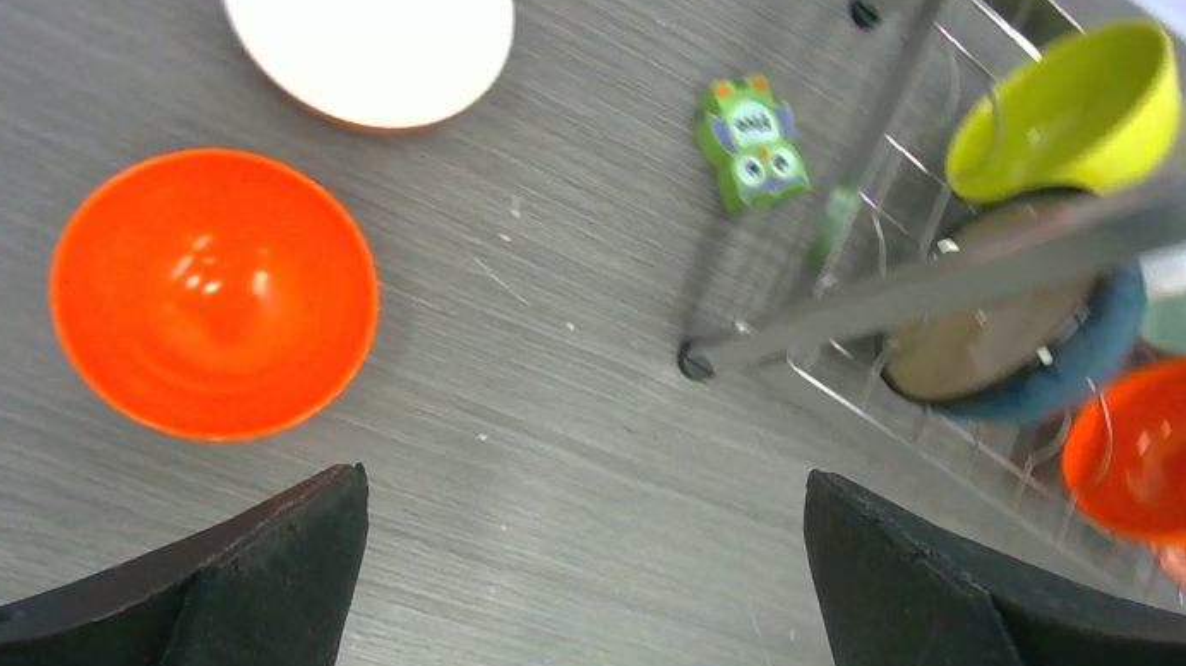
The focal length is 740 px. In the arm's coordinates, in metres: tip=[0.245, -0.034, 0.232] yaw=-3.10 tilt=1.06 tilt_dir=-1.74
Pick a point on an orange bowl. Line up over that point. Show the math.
Orange bowl: at (215, 286)
Going straight down, the gripper lands at: (430, 497)
Gap right in the image ≈ -0.096 m
Gap up in the image ≈ 0.086 m
Image right, in the arm's axes = (cos(yaw), sin(yaw)) = (cos(-3.10), sin(-3.10)) = (-0.999, -0.042)
Image up, in the arm's axes = (-sin(yaw), cos(yaw)) = (0.042, -0.999)
Move = gap right · image right + gap up · image up = -0.096 · (-0.999, -0.042) + 0.086 · (0.042, -0.999) = (0.100, -0.082) m
New position = tip + move = (0.245, -0.034) + (0.100, -0.082) = (0.345, -0.116) m
Distance to move = √(0.100² + (-0.082)²) = 0.129 m
Lined up before the move (within 0.02 m)? 0.129 ≥ 0.02, so no
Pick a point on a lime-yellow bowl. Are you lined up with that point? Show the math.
Lime-yellow bowl: at (1084, 117)
Going straight down, the gripper lands at: (430, 497)
Gap right in the image ≈ 0.320 m
Gap up in the image ≈ 0.200 m
Image right, in the arm's axes = (cos(yaw), sin(yaw)) = (cos(-3.10), sin(-3.10)) = (-0.999, -0.042)
Image up, in the arm's axes = (-sin(yaw), cos(yaw)) = (0.042, -0.999)
Move = gap right · image right + gap up · image up = 0.320 · (-0.999, -0.042) + 0.200 · (0.042, -0.999) = (-0.311, -0.213) m
New position = tip + move = (0.245, -0.034) + (-0.311, -0.213) = (-0.066, -0.247) m
Distance to move = √((-0.311)² + (-0.213)²) = 0.377 m
Lined up (within 0.02 m)? 0.377 ≥ 0.02, so no
